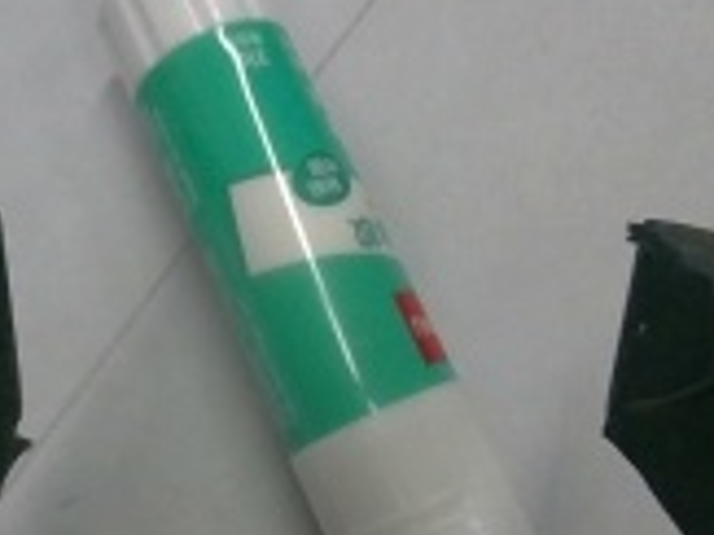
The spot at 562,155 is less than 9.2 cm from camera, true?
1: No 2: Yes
1
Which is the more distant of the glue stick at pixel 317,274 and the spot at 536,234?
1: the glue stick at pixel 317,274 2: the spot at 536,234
2
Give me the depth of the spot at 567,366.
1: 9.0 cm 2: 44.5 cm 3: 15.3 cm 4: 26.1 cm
3
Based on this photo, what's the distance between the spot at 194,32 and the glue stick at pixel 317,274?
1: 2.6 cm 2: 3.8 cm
2
